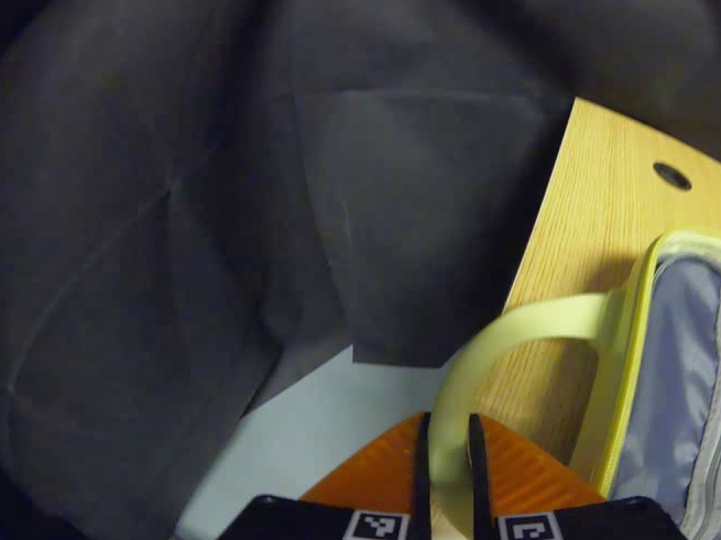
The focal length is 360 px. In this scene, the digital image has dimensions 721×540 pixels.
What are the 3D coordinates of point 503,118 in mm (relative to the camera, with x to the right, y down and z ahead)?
(204, -266, 450)

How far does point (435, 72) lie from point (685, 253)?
450 millimetres

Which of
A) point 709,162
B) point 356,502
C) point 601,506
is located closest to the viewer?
point 601,506

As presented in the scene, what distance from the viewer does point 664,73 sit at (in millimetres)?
259

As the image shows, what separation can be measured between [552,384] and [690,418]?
0.10 m

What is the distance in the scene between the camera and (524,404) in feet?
0.57

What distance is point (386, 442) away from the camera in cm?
11.7

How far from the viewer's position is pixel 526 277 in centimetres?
23.8

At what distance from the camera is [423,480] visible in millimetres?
87

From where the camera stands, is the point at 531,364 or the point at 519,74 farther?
the point at 519,74

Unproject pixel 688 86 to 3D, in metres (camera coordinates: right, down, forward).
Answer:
(0.419, -0.299, 0.246)

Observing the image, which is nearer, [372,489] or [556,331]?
[372,489]

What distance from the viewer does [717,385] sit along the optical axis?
12.6 centimetres

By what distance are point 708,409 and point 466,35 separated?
1.890ft

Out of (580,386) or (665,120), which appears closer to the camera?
(580,386)

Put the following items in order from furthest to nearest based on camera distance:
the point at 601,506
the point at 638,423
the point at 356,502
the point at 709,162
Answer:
the point at 709,162 → the point at 638,423 → the point at 356,502 → the point at 601,506

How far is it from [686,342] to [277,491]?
1.03 meters

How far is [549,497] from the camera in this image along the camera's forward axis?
0.07 m

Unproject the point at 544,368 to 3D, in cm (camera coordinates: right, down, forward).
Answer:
(10.8, 7.0, 18.2)

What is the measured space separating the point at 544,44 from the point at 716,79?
0.859 feet

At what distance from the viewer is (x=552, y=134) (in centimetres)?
44.5

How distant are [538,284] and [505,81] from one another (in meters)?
0.40

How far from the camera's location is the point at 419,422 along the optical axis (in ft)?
0.43
